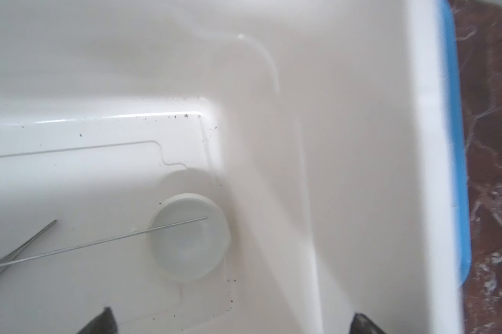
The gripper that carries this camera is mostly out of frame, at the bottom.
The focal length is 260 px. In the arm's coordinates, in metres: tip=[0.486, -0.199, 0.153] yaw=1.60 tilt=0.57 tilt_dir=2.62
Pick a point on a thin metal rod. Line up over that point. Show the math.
Thin metal rod: pixel (104, 240)
Where the gripper would land: (179, 250)
Gap right in the picture: about -0.059 m
Gap up in the picture: about 0.011 m
Picture right, in the arm's axes = (cos(yaw), sin(yaw)) = (cos(1.60), sin(1.60)) = (-0.029, 1.000)
Picture up, in the arm's axes = (-sin(yaw), cos(yaw)) = (-1.000, -0.029)
Move = gap right * picture right + gap up * picture up = -0.059 * (-0.029, 1.000) + 0.011 * (-1.000, -0.029) = (-0.009, -0.059) m
Goal = tip + move = (0.486, -0.199) + (-0.009, -0.059) = (0.477, -0.258) m
Distance to move = sqrt((-0.009)^2 + (-0.059)^2) = 0.060 m
Lined up already (within 0.02 m)? 0.060 >= 0.02, so no
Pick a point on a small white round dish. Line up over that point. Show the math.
Small white round dish: pixel (190, 247)
Where the gripper would land: (179, 250)
Gap right in the picture: about 0.009 m
Gap up in the picture: about 0.002 m
Picture right, in the arm's axes = (cos(yaw), sin(yaw)) = (cos(1.60), sin(1.60)) = (-0.029, 1.000)
Picture up, in the arm's axes = (-sin(yaw), cos(yaw)) = (-1.000, -0.029)
Move = gap right * picture right + gap up * picture up = 0.009 * (-0.029, 1.000) + 0.002 * (-1.000, -0.029) = (-0.002, 0.009) m
Goal = tip + move = (0.486, -0.199) + (-0.002, 0.009) = (0.484, -0.190) m
Distance to move = sqrt((-0.002)^2 + 0.009^2) = 0.009 m
Lined up already (within 0.02 m)? 0.009 < 0.02, so yes
